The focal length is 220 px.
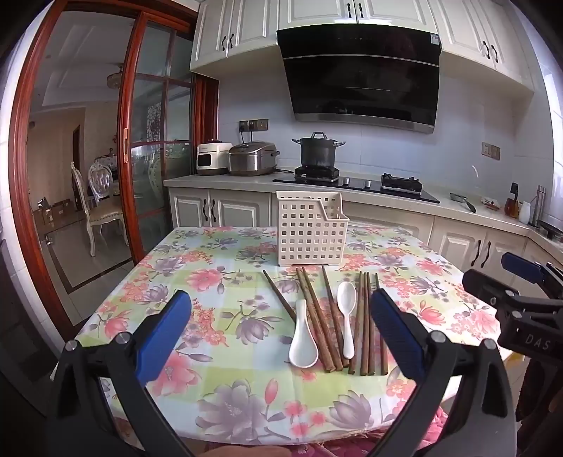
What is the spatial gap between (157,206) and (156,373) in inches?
64.66

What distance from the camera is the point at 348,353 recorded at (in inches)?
9.06

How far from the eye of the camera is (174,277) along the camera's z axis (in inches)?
15.68

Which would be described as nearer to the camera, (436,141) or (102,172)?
(436,141)

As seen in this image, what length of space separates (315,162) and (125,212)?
3.942 ft

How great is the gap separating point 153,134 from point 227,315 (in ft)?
4.852

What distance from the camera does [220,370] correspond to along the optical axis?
21.5 cm

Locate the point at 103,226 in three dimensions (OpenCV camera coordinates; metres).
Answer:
(-2.646, -0.066, 2.461)

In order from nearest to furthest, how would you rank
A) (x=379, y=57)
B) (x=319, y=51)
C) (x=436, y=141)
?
(x=379, y=57) → (x=319, y=51) → (x=436, y=141)

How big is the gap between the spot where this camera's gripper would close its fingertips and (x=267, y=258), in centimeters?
36.7

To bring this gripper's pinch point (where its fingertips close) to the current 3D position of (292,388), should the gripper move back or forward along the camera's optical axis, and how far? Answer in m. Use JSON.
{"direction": "forward", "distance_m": 0.066}

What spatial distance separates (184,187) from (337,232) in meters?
1.082

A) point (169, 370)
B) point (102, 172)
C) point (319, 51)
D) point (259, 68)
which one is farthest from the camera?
point (102, 172)

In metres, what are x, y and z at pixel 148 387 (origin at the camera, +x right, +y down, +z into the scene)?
(-0.155, 0.184, 0.169)

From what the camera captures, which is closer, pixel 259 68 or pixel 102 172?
pixel 259 68

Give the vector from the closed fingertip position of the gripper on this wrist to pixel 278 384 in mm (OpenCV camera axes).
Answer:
(-2, 140, 73)

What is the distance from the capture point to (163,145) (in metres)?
1.343

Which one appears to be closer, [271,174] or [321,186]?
[321,186]

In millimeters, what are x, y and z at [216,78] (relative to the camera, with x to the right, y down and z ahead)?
(-535, -1282, 1440)

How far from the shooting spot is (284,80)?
130.3 centimetres

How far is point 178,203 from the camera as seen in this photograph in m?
1.283

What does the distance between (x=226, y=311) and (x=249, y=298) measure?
0.049m

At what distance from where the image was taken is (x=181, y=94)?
134.0 cm

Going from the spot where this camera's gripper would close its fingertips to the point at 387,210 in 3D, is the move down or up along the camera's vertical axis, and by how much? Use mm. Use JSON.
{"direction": "up", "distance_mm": 121}

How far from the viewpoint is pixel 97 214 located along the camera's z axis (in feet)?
5.943

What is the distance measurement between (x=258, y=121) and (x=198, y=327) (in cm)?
154.6

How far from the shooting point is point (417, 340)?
0.207 ft
